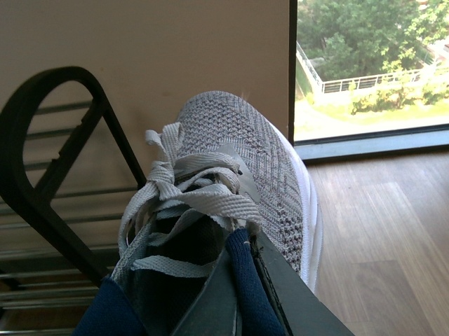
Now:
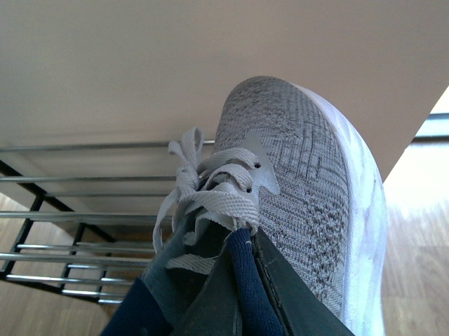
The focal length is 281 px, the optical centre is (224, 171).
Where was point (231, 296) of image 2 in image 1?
on the gripper
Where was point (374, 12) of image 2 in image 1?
[270, 54]
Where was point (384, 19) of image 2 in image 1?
[279, 59]
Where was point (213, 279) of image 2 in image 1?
on the gripper
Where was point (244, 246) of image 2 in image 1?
on the gripper
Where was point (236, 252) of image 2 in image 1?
on the gripper
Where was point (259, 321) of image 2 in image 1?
on the gripper
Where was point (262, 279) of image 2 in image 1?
on the gripper
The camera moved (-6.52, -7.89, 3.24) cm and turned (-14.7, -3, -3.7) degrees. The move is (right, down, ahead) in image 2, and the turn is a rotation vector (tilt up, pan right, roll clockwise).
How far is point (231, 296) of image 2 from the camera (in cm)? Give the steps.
In image 1: it moves with the camera, so can't triangulate
Depth ≈ 6.5 cm
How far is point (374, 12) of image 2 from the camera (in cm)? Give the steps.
In image 1: (270, 54)
Lens distortion: small
Corrected for the turn = (270, 54) rotated by (14.7, 3, 3.7) degrees = (305, -41)
Disparity in x = 305 − 374 = -69 px
Pixels from centre = 305 − 224 = 81 px
Depth = (focal length × move right − pixels from centre × move ahead) ÷ disparity = (281 × (-6.52) − 81 × 3.24) ÷ (-69) = (-1832.12 − 262.44) ÷ (-69) = -2094.56 ÷ (-69) = 30.4 cm
